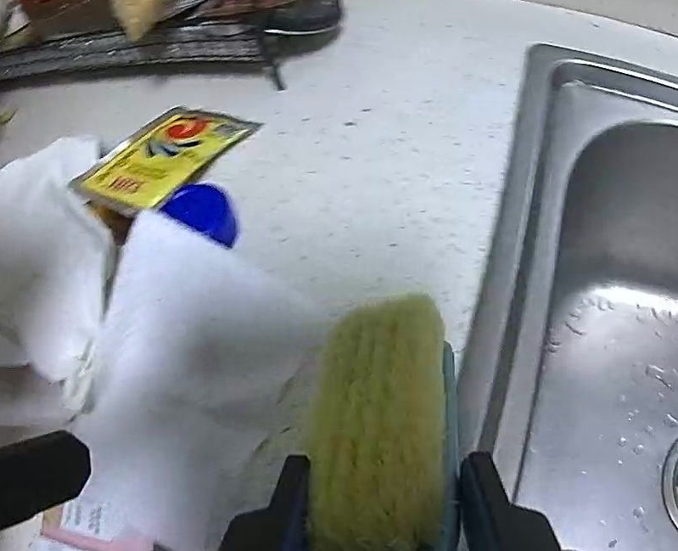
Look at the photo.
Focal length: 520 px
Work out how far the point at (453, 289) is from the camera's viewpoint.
217 mm
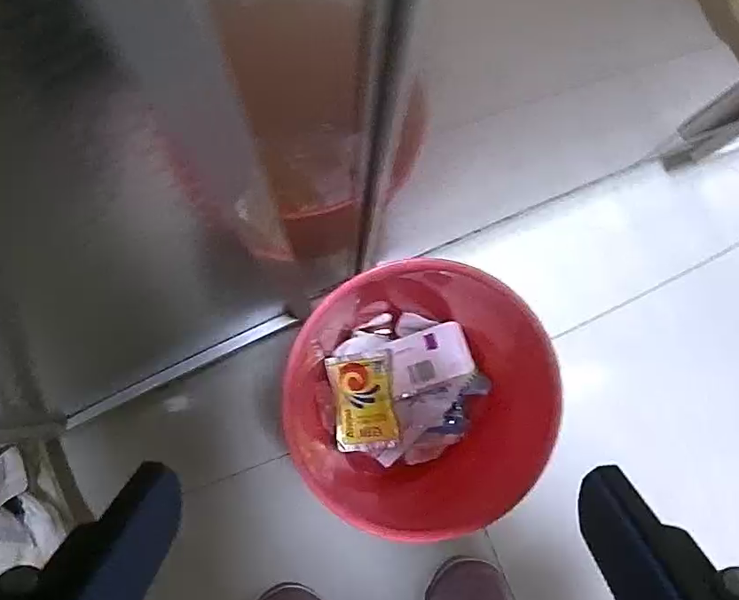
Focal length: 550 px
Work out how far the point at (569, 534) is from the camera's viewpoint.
591 mm
